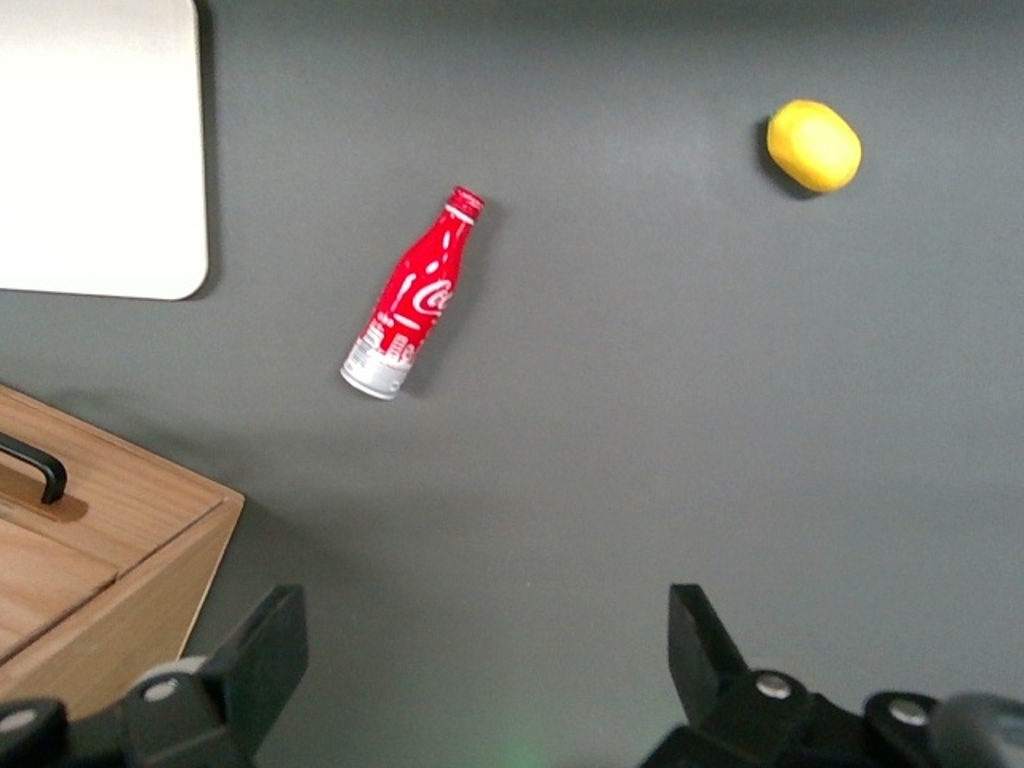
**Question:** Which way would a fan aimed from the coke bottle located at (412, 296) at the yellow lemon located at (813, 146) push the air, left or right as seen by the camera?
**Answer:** Right.

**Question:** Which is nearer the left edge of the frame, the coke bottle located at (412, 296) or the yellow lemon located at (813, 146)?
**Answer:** The coke bottle.

